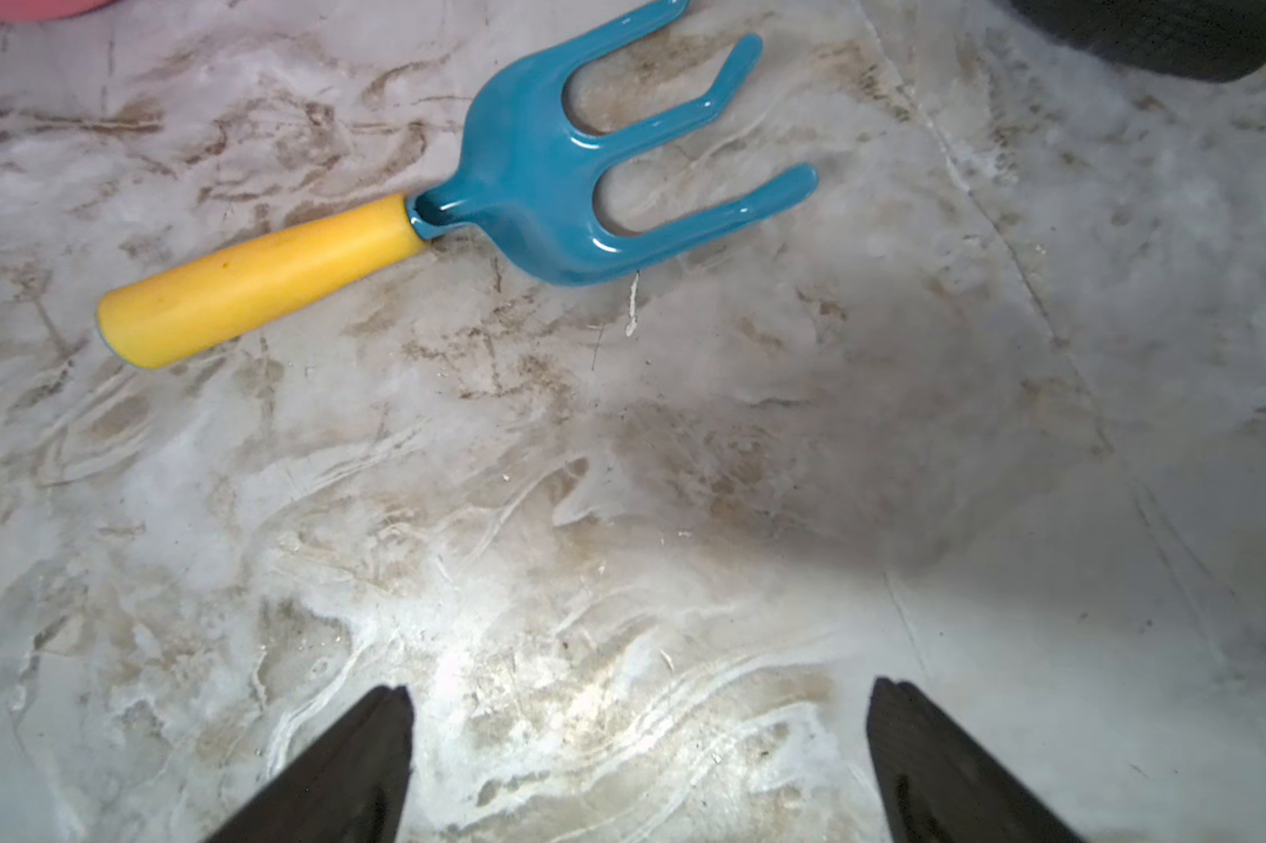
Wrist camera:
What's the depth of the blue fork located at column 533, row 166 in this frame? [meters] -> About 0.17 m.
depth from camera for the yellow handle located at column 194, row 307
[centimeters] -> About 17 cm.
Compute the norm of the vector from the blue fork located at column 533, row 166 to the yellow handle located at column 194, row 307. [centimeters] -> About 11 cm.
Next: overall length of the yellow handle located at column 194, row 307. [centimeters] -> About 10 cm.
